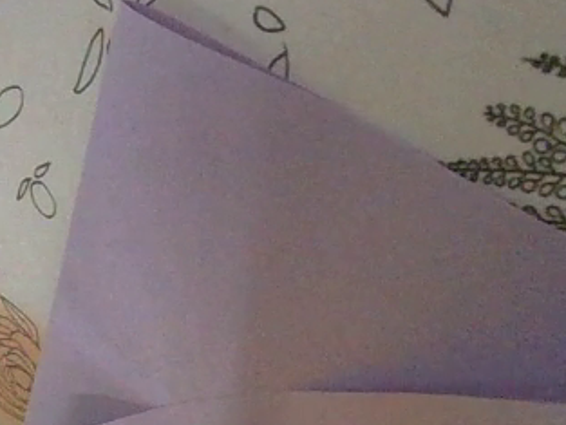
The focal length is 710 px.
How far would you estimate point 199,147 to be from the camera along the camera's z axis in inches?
3.18

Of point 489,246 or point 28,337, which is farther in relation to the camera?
point 28,337

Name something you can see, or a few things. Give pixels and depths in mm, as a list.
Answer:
- lilac paper (358, 299): 76 mm

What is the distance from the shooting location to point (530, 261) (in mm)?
66

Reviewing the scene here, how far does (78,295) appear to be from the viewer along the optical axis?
0.100 metres

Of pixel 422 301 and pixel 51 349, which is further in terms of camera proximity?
pixel 51 349

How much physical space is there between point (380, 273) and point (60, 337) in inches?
2.17

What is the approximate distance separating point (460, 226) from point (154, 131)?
3.7 centimetres

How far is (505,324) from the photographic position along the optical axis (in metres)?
0.069

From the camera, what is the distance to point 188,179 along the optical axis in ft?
0.272

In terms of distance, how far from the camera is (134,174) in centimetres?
8.7

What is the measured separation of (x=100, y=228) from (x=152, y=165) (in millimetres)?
14

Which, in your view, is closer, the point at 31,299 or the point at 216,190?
the point at 216,190

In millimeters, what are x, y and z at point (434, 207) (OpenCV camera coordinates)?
(14, -1, 69)

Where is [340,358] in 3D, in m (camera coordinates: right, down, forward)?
(0.006, 0.016, 0.080)

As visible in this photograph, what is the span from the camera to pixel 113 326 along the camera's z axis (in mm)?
98

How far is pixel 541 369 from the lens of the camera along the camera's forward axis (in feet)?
0.226

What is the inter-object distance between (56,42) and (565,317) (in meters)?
0.066
